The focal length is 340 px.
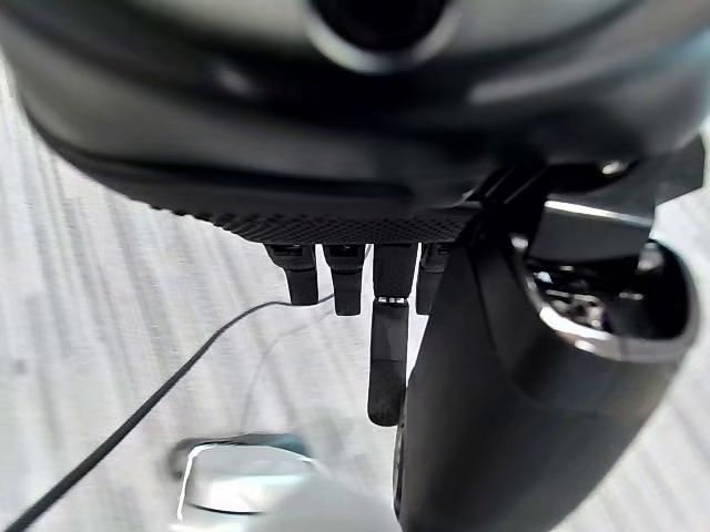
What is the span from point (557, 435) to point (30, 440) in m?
0.92

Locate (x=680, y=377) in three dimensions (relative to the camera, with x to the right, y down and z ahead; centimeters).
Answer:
(65.4, 20.8, 70.6)

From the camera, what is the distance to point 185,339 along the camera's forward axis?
683 millimetres

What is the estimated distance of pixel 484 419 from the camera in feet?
0.24

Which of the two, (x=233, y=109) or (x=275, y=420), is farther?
(x=275, y=420)

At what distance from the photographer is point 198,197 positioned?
0.215 feet

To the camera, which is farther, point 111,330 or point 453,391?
point 111,330

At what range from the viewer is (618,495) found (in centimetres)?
64.1

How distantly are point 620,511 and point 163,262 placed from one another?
1.04 meters

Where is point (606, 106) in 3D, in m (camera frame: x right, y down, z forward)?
(0.035, -0.026, 0.051)

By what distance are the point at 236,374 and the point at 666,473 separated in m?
0.87

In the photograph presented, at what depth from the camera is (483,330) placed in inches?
2.77

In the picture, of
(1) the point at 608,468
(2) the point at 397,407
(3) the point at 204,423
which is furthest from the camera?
(3) the point at 204,423

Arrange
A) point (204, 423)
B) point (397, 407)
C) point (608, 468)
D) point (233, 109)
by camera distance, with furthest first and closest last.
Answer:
1. point (204, 423)
2. point (397, 407)
3. point (608, 468)
4. point (233, 109)

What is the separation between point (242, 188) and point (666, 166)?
0.253 ft

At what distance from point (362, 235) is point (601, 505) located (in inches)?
32.62

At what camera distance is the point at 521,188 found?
0.06 meters

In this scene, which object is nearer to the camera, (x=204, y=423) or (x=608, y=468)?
(x=608, y=468)

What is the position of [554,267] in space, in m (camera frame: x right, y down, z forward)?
(0.035, -0.002, 0.064)

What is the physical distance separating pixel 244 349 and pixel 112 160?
0.68m

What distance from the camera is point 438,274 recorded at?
133 mm

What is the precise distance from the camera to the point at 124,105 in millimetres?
52

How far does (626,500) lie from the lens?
2.099ft
